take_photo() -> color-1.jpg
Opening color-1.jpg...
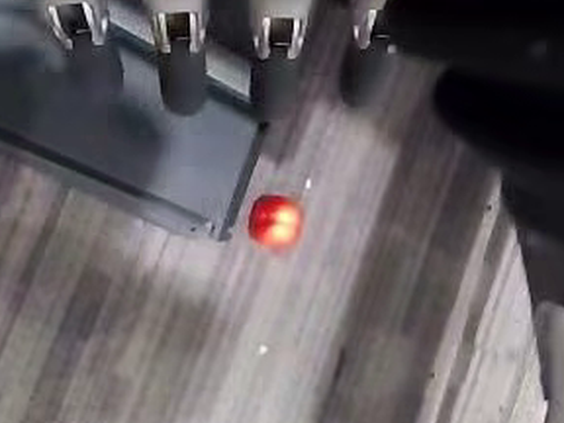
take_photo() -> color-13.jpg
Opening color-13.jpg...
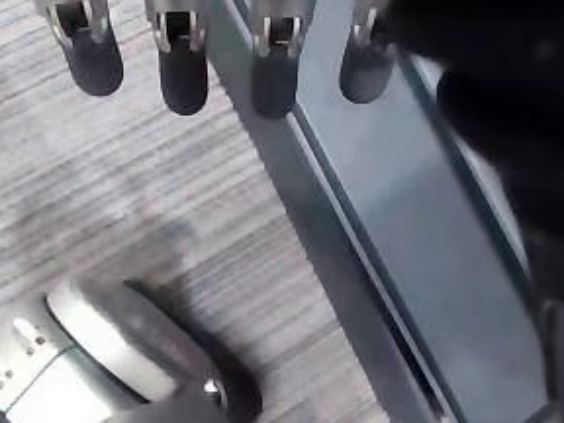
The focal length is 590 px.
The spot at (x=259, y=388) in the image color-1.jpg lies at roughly 70 centimetres from the camera.
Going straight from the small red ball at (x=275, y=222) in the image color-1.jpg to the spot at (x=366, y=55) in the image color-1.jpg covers 51 centimetres.
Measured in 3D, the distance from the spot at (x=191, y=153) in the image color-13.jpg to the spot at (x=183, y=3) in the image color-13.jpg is 44 centimetres.
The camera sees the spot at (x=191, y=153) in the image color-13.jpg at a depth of 58 centimetres.
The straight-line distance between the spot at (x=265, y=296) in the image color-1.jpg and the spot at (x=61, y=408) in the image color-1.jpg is 26 centimetres.
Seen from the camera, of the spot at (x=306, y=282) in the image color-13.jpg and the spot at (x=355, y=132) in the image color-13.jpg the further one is the spot at (x=306, y=282) in the image color-13.jpg.
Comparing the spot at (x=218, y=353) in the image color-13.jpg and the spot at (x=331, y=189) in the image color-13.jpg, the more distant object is the spot at (x=218, y=353) in the image color-13.jpg.
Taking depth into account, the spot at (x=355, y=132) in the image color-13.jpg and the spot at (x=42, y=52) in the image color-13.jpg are 30 centimetres apart.
